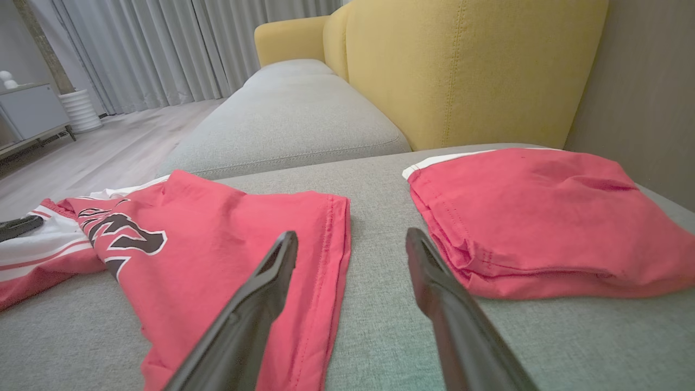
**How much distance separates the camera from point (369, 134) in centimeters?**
58.2 cm

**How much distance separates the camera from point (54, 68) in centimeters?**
227.5 cm

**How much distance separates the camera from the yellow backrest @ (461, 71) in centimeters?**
46.2 cm

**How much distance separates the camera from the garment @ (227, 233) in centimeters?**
21.3 cm

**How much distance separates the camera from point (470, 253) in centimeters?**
17.8 cm

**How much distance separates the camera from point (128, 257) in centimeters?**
18.0 cm

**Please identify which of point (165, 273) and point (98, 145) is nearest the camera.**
point (165, 273)

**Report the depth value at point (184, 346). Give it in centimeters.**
14.1 cm

